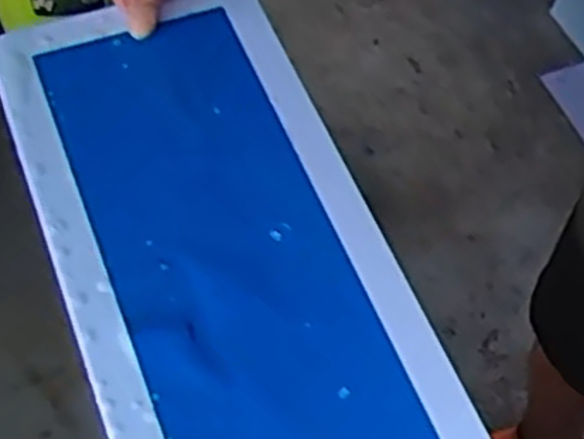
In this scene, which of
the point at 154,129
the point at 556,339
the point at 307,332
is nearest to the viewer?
the point at 307,332

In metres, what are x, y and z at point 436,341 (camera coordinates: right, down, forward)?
(0.087, 0.074, 0.566)

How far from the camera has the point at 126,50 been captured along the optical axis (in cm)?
71.9

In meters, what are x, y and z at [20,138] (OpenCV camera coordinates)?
(-0.178, -0.052, 0.650)

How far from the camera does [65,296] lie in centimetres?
58.6

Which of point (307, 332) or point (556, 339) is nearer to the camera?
point (307, 332)

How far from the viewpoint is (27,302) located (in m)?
0.60

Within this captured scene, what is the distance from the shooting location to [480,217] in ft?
5.10

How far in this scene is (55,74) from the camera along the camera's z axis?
0.70m

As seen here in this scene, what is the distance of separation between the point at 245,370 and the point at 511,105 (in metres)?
1.26

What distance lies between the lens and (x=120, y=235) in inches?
23.99

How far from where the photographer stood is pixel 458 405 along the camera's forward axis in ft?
1.78

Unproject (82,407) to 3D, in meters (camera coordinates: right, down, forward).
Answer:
(-0.122, 0.110, 0.554)

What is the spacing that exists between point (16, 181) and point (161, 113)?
0.356 ft

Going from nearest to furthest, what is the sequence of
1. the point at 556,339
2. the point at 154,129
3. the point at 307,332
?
the point at 307,332 → the point at 154,129 → the point at 556,339

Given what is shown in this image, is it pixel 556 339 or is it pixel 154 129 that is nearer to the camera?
pixel 154 129

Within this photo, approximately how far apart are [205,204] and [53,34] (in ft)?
0.62

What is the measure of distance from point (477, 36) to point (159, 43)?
4.011 ft

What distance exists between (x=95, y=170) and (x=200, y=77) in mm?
111

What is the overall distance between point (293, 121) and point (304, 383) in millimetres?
201

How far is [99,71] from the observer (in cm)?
70.4

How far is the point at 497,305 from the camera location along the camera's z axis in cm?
143.8
